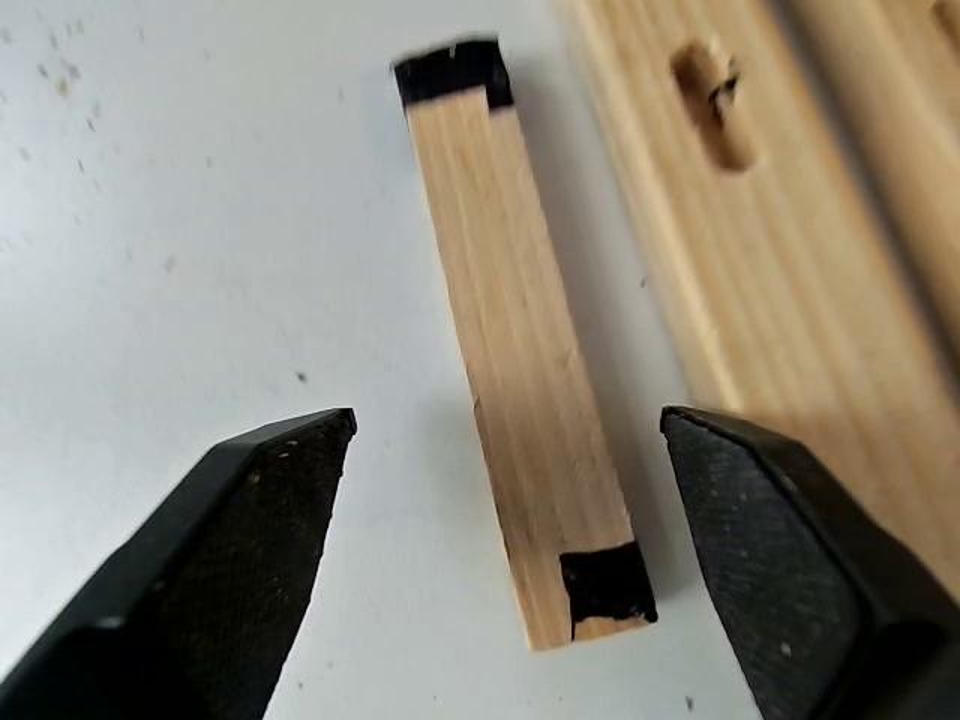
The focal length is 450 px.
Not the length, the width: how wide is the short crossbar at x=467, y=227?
0.026 m
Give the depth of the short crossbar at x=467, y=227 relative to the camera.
0.107 m
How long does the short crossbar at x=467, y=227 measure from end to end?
0.140 m
